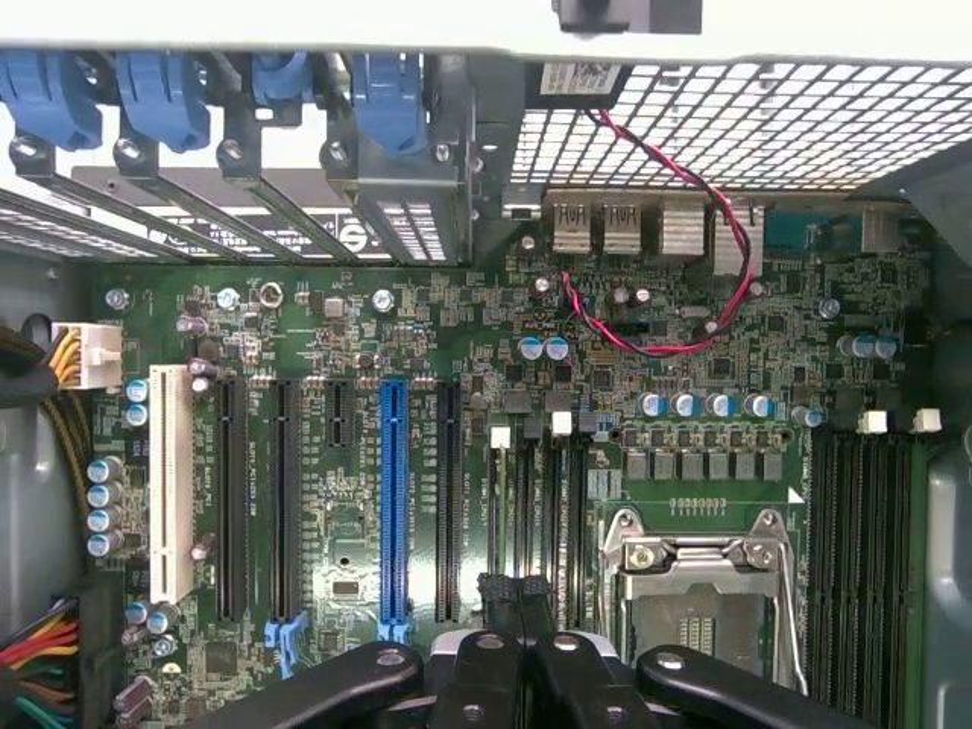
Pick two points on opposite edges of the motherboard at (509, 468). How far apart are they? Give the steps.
Real size: about 26.8 cm
Edge pixels: (124, 492), (817, 450)
Apparent size = sqrt((817 - 124)^2 + (492 - 450)^2) = 694 px
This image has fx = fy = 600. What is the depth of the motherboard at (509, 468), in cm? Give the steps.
Depth = focal length * real size / apparent size = 600 * 26.8 / 694 = 23.2 cm
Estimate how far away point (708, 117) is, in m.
0.135
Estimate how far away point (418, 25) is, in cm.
7.7
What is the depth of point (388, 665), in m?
0.089
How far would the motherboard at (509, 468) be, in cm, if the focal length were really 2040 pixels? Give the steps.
Depth = focal length * real size / apparent size = 2040 * 26.8 / 694 = 78.8 cm
